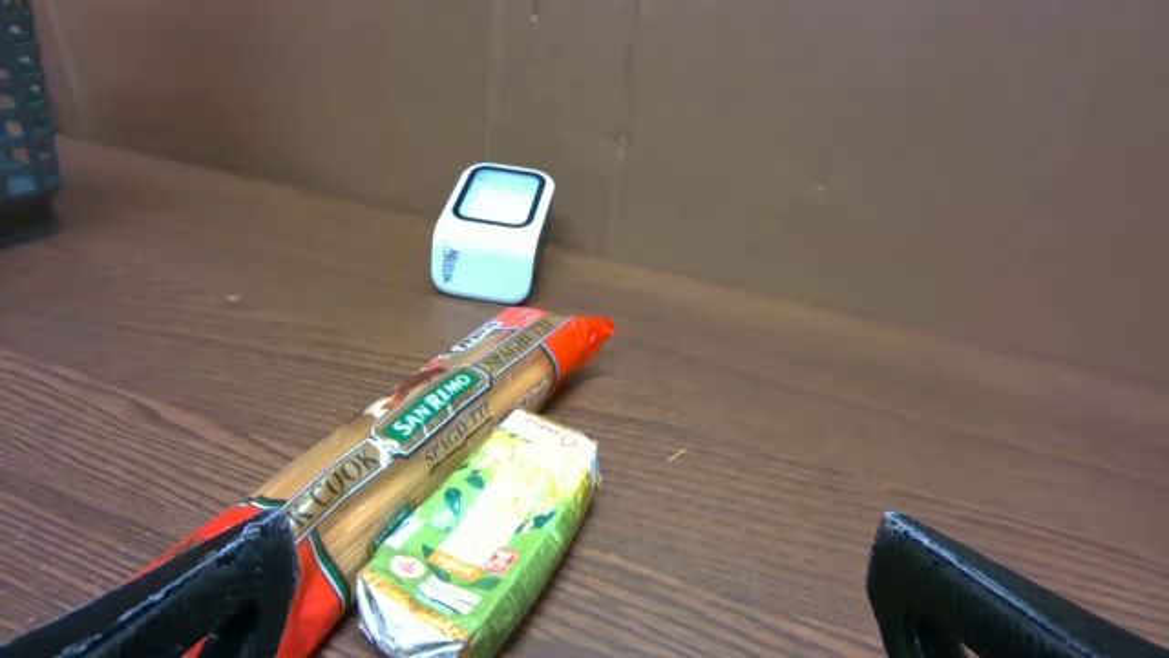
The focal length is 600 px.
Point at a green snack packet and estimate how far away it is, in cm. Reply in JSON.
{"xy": [452, 578], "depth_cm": 24.3}
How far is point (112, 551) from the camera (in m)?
0.27
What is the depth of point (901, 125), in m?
0.50
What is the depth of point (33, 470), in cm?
30.6
